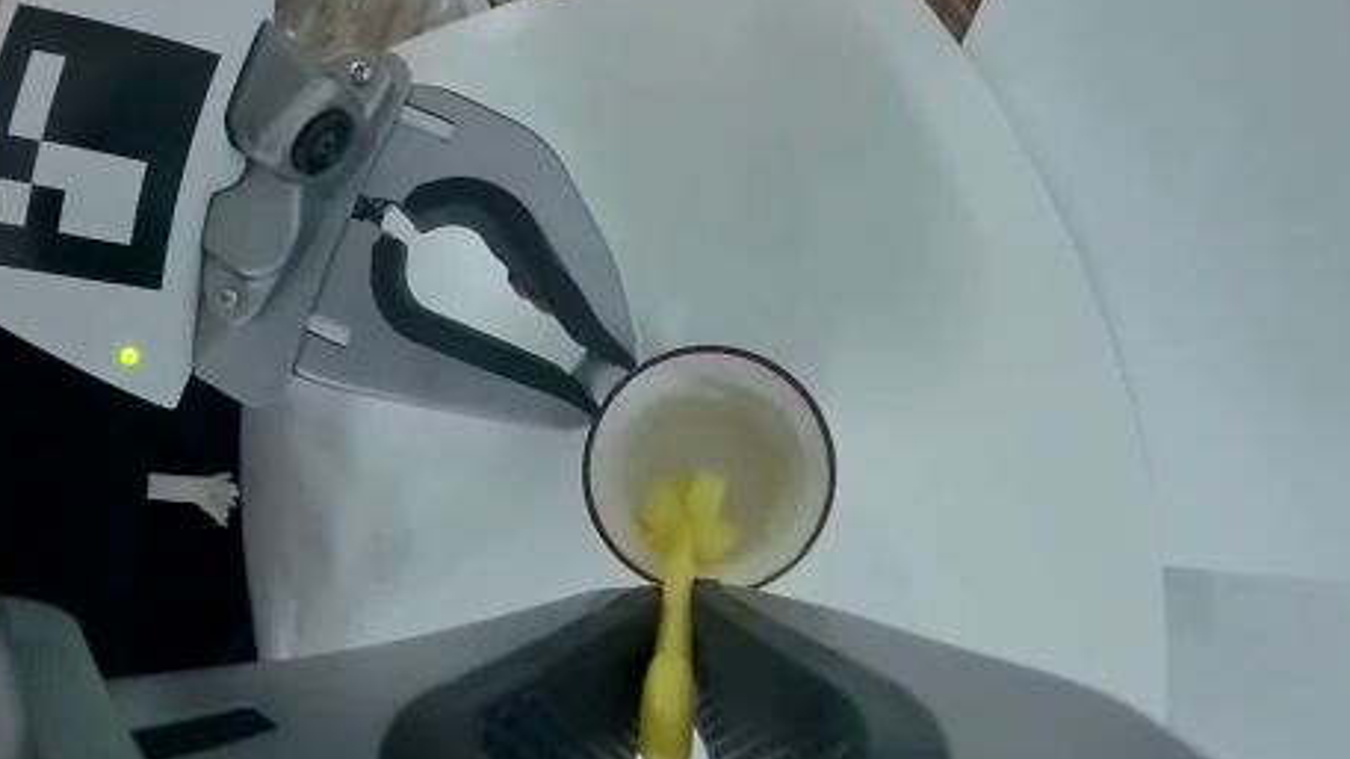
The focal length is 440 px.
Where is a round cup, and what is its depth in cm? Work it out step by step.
Pixel: (731, 411)
Endpoints: (586, 457), (834, 472)
Size in pixels = √((834 - 586)² + (472 - 457)²) = 248 px
True size ≈ 8.1 cm
Distance from the camera = focal length · true size / size in pixels = 440 · 8.1 / 248 = 14.4 cm
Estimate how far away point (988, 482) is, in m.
0.208
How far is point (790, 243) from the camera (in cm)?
25.1
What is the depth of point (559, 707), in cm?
6.6
